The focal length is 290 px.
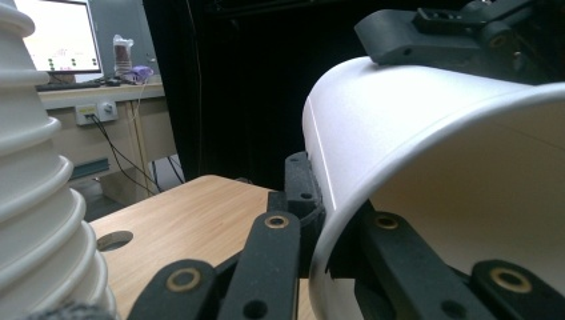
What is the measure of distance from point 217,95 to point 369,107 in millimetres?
1392

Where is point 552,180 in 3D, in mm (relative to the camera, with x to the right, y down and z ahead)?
(100, 8, 107)

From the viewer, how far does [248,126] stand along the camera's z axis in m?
1.413

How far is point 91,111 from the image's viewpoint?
130.1 cm

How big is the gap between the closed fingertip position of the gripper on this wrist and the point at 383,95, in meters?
0.042

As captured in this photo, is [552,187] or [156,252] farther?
[156,252]

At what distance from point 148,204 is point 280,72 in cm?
86.0

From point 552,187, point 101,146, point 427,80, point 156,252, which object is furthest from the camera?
point 101,146

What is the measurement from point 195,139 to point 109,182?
77.9 centimetres

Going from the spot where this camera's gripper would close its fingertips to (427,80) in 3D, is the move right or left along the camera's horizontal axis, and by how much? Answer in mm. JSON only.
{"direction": "right", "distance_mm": 32}

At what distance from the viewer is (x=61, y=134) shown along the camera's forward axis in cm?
124.7

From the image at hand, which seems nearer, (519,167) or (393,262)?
(393,262)

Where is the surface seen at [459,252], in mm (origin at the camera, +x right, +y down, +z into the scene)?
(93, 49, 152)

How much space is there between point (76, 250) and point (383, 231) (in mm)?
89

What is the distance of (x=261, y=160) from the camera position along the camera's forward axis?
1435 mm

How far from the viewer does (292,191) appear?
0.293ft

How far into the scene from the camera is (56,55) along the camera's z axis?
4.685 feet

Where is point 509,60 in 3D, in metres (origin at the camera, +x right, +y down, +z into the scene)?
(0.096, -0.042, 0.121)

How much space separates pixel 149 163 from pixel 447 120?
5.974 feet

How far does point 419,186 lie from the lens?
16.7cm

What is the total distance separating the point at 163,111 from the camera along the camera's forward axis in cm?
158.3

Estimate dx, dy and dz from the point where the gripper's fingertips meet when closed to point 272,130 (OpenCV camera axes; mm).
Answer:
(-57, -147, 1224)

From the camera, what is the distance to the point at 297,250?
6.4 centimetres

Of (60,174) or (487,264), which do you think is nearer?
(487,264)

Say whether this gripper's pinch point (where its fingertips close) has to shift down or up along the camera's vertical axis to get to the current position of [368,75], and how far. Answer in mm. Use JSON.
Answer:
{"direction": "up", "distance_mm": 43}

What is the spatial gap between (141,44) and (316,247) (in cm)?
311.3

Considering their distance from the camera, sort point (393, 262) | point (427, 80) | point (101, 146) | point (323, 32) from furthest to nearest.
point (101, 146) > point (323, 32) > point (427, 80) > point (393, 262)
